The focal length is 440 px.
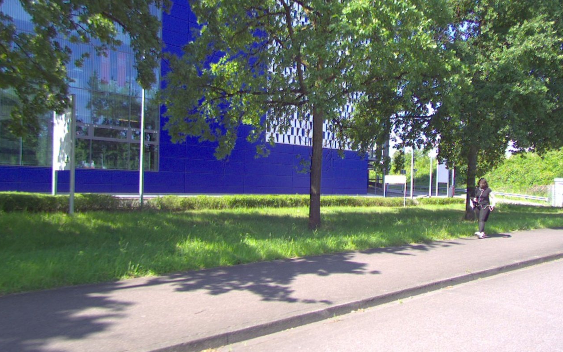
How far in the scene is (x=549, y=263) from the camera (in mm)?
8931

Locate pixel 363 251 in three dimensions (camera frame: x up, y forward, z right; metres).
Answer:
(-1.48, 8.95, 1.67)

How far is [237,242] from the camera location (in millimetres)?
9378

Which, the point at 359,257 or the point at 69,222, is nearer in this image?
the point at 359,257

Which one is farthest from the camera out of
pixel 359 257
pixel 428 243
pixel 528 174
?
pixel 528 174

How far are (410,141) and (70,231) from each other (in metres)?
17.2

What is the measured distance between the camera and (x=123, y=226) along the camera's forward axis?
12.9m

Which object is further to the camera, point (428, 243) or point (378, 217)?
point (378, 217)

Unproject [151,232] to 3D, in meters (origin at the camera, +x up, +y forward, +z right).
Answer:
(-1.37, 11.00, -3.28)

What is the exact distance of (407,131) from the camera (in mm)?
22658

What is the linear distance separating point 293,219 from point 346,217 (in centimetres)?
334

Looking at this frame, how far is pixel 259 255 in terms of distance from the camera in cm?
777

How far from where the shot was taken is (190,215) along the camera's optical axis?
16408 mm

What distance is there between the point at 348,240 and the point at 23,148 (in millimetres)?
41600

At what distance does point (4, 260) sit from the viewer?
6645mm

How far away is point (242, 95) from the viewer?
1695 centimetres

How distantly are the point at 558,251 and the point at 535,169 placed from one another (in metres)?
58.1

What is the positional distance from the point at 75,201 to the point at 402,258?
12.4 metres

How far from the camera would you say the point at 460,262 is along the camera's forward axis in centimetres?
825

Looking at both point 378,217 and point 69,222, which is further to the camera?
point 378,217

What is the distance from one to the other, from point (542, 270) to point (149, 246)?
7463 mm

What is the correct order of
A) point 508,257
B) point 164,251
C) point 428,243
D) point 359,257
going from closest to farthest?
point 164,251
point 359,257
point 508,257
point 428,243

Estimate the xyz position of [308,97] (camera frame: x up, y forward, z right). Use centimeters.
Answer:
(182, 1074, 65)
